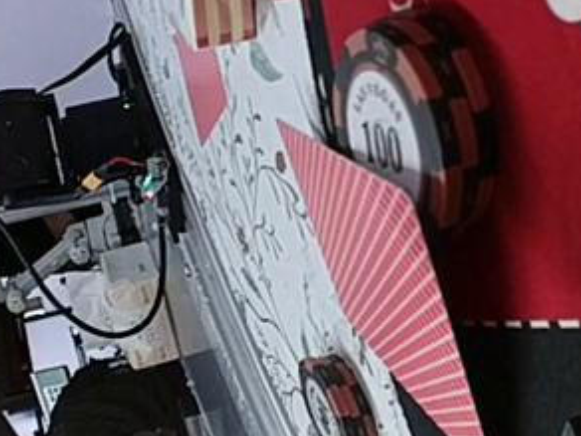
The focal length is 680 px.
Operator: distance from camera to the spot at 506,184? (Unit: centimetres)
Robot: 9.9 cm
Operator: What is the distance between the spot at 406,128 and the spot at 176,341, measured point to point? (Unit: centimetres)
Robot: 84.1 cm
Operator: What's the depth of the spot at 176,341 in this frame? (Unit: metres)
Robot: 0.905 m
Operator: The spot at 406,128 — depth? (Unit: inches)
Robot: 4.0 in
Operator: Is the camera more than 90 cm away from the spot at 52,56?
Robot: no
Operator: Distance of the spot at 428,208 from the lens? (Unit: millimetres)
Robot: 102 mm
